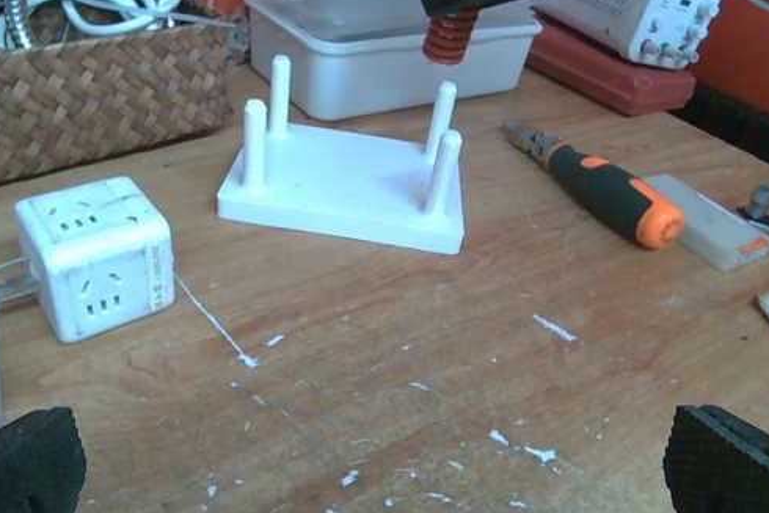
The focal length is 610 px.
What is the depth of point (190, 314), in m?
0.322
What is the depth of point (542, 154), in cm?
50.6
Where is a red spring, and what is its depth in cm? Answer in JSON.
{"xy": [449, 33], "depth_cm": 40.2}
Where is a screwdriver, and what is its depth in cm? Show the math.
Location: (611, 192)
Opposite edges: (577, 200), (605, 160)
Span in pixels = sqrt((605 - 577)**2 + (200 - 160)**2) = 49 px
Real span ~ 3.5 cm
Depth = focal length * real span / span in pixels = 610 * 3.5 / 49 = 43.6 cm
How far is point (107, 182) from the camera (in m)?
0.310
